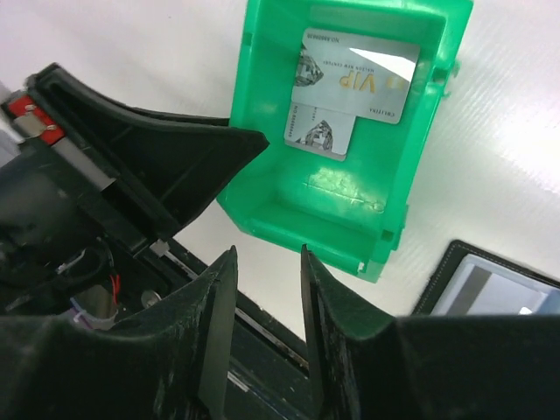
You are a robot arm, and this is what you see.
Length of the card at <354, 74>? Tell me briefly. Best guess, 3.3 in.
